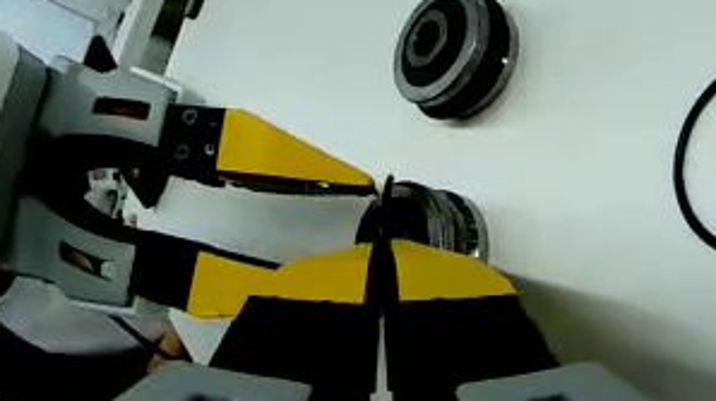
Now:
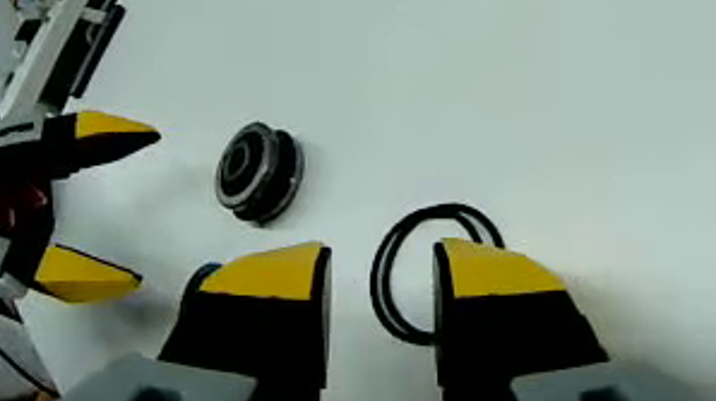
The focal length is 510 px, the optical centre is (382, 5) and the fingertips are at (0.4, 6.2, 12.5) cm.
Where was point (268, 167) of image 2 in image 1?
[477, 43]
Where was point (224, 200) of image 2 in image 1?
[410, 93]
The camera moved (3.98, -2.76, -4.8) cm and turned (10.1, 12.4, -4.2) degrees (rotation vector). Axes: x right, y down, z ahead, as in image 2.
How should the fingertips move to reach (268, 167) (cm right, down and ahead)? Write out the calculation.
Same point in image 1: (477, 43)
Lens distortion: too large to triangulate
Depth by eye: about 19.4 cm
Right of the camera: about -4.6 cm
Down from the camera: about 6.5 cm
From the fingertips = (right, down, depth) - fingertips = (-4.6, 6.5, 19.4) - (0.4, 6.2, 12.5) = (-5.0, 0.3, 6.9) cm
Is that point where the fingertips would close? no
